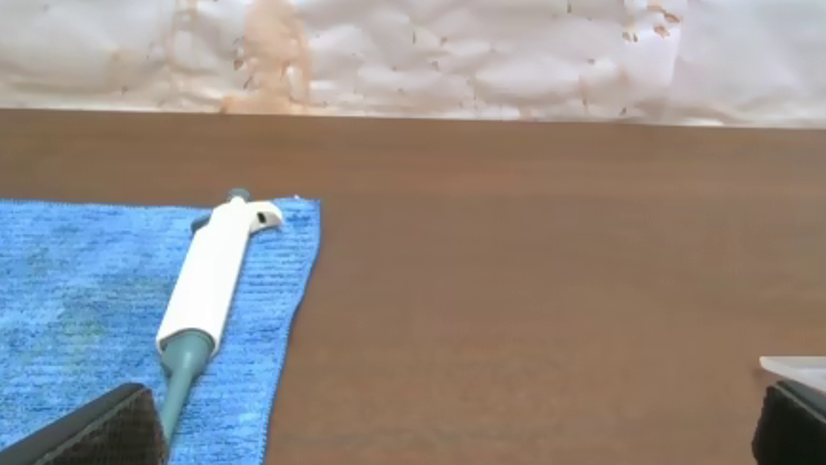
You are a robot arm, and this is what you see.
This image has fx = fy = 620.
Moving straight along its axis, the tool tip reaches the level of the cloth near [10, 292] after 209 millimetres.
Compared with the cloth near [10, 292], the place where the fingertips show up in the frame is lower.
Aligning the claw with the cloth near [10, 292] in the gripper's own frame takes 270 millimetres to the left and 140 millimetres down.
